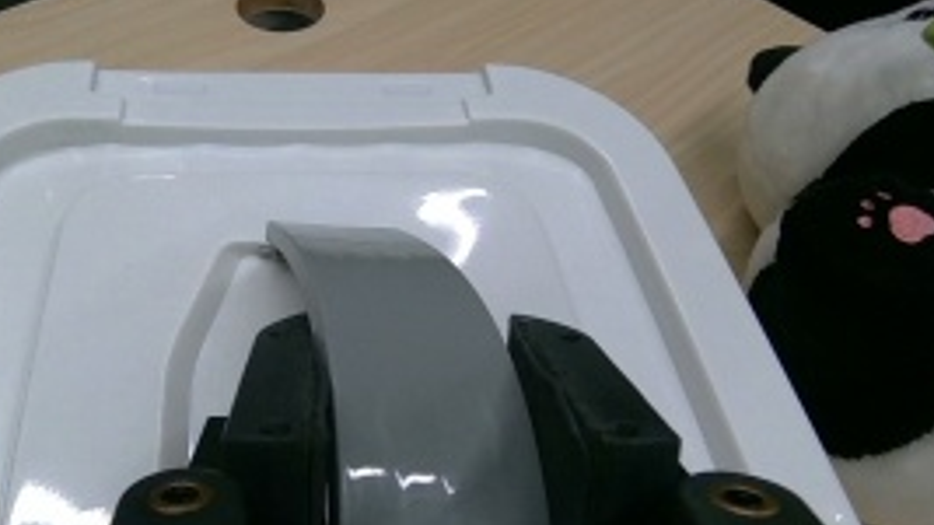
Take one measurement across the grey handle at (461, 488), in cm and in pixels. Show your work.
Actual size ≈ 2.3 cm
Opposite edges: (329, 502), (541, 480)
Size in pixels = √((541 - 329)² + (502 - 480)²) = 213 px
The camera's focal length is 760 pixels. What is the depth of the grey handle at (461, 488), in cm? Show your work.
Depth = focal length × actual size / size in pixels = 760 × 2.3 / 213 = 8.2 cm
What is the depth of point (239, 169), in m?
0.167
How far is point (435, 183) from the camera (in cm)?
16.8
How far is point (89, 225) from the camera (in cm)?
15.5
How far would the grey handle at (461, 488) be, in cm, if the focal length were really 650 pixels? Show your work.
Depth = focal length × actual size / size in pixels = 650 × 2.3 / 213 = 7.0 cm
